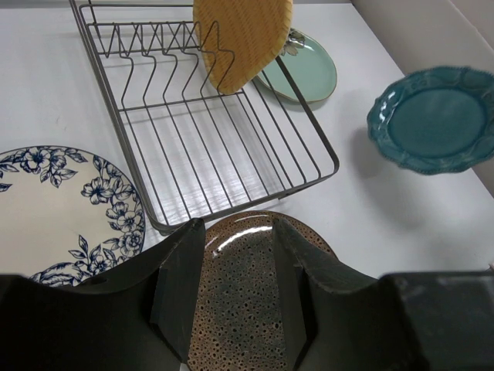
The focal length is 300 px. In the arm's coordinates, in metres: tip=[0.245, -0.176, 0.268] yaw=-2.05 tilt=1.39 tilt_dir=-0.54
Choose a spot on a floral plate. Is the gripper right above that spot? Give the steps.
Floral plate: pixel (72, 220)
Where the gripper would land: (180, 298)
Gap right in the picture ≈ -0.137 m
Gap up in the picture ≈ 0.081 m
Picture right, in the arm's axes = (cos(yaw), sin(yaw)) = (cos(-2.05), sin(-2.05)) = (-0.461, -0.887)
Picture up, in the arm's axes = (-sin(yaw), cos(yaw)) = (0.887, -0.461)
Move = gap right × picture right + gap up × picture up = -0.137 × (-0.461, -0.887) + 0.081 × (0.887, -0.461) = (0.135, 0.084) m
Target = tip + move = (0.245, -0.176) + (0.135, 0.084) = (0.380, -0.092) m
Length of the move = √(0.135² + 0.084²) = 0.159 m
Lined up (within 0.02 m)? 0.159 ≥ 0.02, so no
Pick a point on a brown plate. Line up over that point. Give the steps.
Brown plate: pixel (237, 332)
Where the gripper would land: (180, 298)
Gap right in the picture ≈ 0.070 m
Gap up in the picture ≈ -0.038 m
Picture right, in the arm's axes = (cos(yaw), sin(yaw)) = (cos(-2.05), sin(-2.05)) = (-0.461, -0.887)
Picture up, in the arm's axes = (-sin(yaw), cos(yaw)) = (0.887, -0.461)
Move = gap right × picture right + gap up × picture up = 0.070 × (-0.461, -0.887) + (-0.038) × (0.887, -0.461) = (-0.066, -0.045) m
Target = tip + move = (0.245, -0.176) + (-0.066, -0.045) = (0.179, -0.221) m
Length of the move = √((-0.066)² + (-0.045)²) = 0.080 m
Lined up before the move (within 0.02 m)? 0.080 ≥ 0.02, so no
